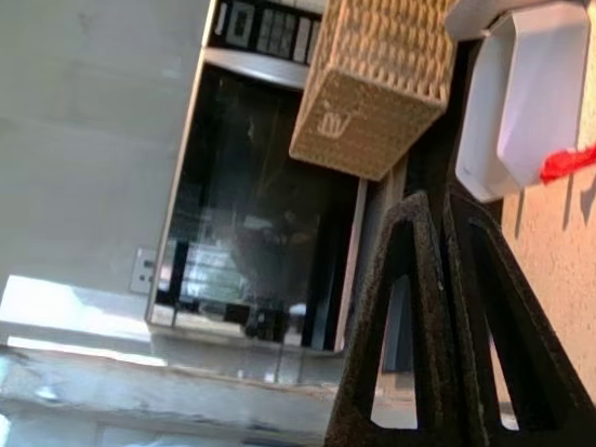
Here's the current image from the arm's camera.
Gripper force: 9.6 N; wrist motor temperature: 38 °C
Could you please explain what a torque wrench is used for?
It is used to tighten bolts or nuts to a specific torque.
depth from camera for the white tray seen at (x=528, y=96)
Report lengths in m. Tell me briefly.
About 0.506 metres.
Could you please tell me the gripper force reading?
It is 9.6 N.
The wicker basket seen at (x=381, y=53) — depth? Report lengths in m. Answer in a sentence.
The camera is 0.756 metres from the wicker basket seen at (x=381, y=53).
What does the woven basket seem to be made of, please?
It seems to be made of wicker or a similar woven fibre.
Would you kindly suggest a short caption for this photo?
Gripper's view of a kitchen counter
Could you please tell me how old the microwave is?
Sorry, the photo can't show that.
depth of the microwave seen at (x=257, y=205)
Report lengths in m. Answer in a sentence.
The camera is 1.008 metres from the microwave seen at (x=257, y=205).
